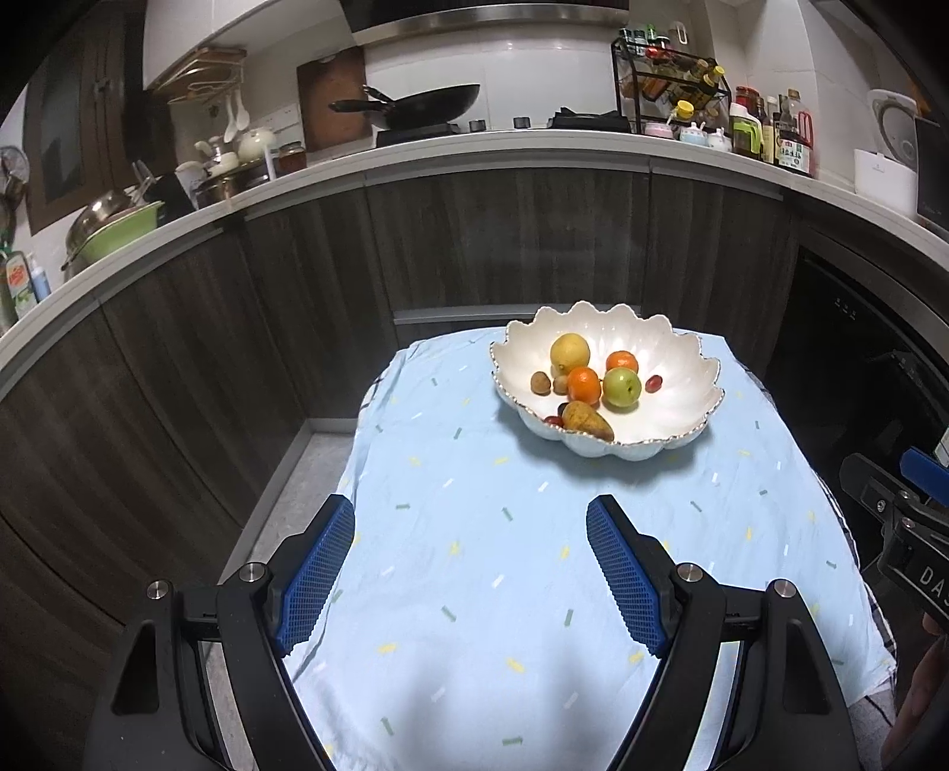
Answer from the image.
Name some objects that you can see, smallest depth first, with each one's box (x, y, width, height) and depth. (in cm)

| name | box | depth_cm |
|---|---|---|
| brown potato | [562, 401, 52, 41] | 35.8 |
| white scalloped bowl | [491, 301, 233, 160] | 39.2 |
| green apple | [603, 367, 39, 42] | 39.3 |
| orange fruit | [567, 367, 34, 38] | 40.3 |
| orange fruit | [606, 351, 33, 23] | 43.6 |
| brown potato | [530, 371, 21, 25] | 44.4 |
| black wok | [329, 84, 151, 46] | 68.9 |

